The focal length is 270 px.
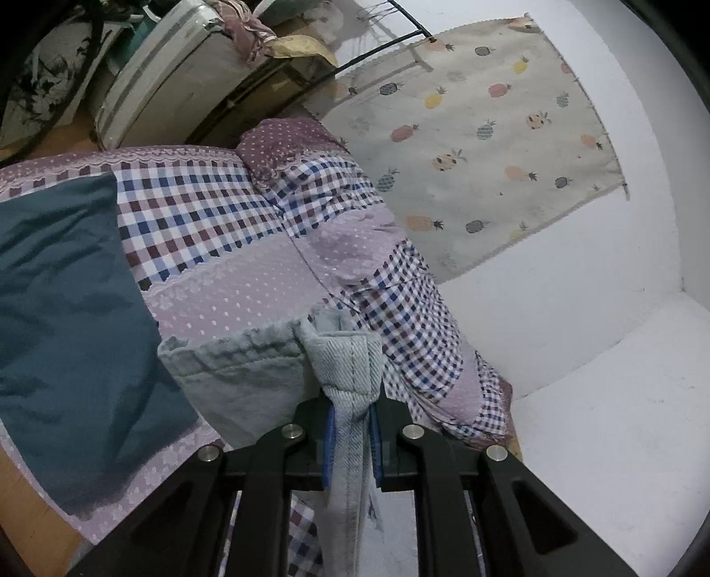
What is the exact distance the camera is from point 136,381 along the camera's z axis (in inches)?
9.01

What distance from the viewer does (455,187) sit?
1.190 metres

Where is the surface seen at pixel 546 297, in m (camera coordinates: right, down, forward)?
(1.155, -0.040, 1.299)

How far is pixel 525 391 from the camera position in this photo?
157.1 centimetres

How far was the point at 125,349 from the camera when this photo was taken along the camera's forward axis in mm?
230

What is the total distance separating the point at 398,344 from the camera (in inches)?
40.50

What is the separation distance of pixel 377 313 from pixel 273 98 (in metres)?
1.038

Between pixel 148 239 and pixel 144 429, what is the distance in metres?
0.307

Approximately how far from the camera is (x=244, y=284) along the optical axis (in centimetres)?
55.1

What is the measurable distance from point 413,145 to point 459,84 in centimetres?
45.7

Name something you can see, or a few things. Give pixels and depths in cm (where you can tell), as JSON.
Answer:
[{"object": "checked bedspread", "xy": [200, 209], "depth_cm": 50.1}, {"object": "teal cloth", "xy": [58, 289]}, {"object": "pineapple-print sheet", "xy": [479, 147], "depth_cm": 107.5}]

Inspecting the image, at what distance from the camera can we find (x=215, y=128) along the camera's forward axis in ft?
3.150

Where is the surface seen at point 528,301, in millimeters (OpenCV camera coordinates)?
(1040, -13, 1336)

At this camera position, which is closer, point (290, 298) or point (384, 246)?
point (290, 298)

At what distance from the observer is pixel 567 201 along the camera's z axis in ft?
3.469

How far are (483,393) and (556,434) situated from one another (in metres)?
0.697

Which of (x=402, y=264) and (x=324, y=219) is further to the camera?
(x=402, y=264)

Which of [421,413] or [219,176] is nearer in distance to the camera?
[219,176]
